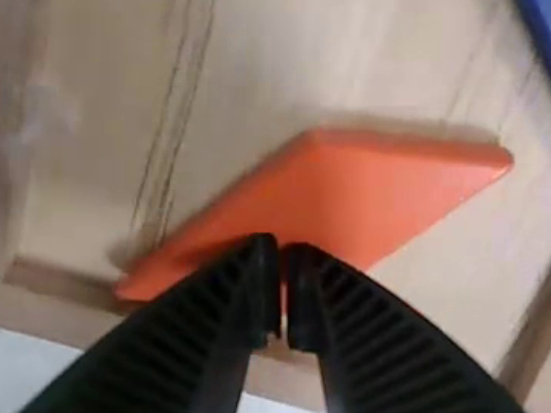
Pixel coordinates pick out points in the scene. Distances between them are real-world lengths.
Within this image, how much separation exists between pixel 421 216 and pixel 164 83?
54 mm

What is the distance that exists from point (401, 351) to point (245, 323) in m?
0.03

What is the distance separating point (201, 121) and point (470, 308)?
2.63 inches

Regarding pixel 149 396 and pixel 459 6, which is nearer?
pixel 149 396

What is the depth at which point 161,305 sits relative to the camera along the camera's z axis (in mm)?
109

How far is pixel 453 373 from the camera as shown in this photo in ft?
0.31

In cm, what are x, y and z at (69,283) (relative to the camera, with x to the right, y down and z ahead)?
(-4.3, 1.6, 14.7)

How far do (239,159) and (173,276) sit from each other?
0.088 ft

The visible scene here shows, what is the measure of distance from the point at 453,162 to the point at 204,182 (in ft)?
0.16

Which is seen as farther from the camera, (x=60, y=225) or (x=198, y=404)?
(x=60, y=225)

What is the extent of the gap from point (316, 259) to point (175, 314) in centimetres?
2.9

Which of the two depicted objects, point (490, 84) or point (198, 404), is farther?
point (490, 84)

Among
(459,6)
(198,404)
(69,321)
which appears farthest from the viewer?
(69,321)

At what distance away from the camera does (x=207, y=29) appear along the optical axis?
4.86 inches

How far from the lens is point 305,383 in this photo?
0.477 feet

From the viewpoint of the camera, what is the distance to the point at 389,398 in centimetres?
9.1

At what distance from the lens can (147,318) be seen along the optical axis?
0.351 feet

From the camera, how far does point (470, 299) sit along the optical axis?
143mm

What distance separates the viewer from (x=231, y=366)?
0.11 m

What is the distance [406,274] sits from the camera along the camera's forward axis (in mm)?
142

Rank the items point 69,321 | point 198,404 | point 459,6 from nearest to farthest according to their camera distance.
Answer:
point 198,404, point 459,6, point 69,321

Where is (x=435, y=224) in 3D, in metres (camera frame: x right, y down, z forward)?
(0.031, 0.003, 0.136)

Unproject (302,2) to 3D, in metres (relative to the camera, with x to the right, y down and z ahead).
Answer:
(0.005, -0.036, 0.120)
